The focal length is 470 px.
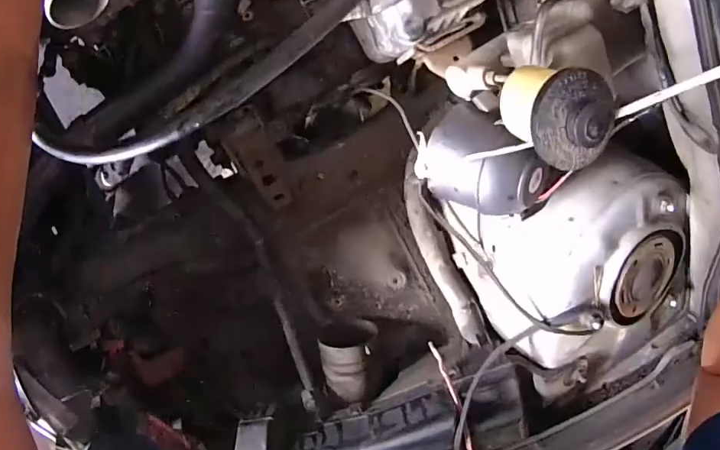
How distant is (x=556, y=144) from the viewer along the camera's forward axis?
0.747ft

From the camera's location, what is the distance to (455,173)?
33.8 cm

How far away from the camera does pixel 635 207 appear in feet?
1.089

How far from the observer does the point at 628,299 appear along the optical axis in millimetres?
349

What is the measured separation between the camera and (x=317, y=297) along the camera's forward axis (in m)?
0.519

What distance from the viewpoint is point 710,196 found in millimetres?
317

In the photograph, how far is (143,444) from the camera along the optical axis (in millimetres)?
398

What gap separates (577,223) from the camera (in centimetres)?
34.2

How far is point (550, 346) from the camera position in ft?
1.223
